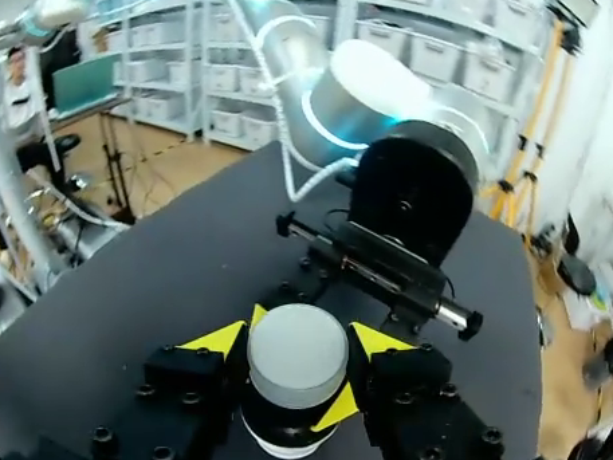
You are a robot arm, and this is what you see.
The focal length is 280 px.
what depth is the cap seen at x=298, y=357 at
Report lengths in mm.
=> Somewhere near 92 mm.
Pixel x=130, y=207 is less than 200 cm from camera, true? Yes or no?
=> yes
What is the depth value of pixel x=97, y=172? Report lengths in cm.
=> Somewhere near 190.0 cm.
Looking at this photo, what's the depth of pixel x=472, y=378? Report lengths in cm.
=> Pixel x=472, y=378 sits about 27.3 cm away.
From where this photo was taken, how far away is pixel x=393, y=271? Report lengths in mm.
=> Roughly 155 mm from the viewpoint.
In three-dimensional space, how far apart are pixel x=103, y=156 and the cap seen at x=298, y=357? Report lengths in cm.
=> 291.1 cm or so.
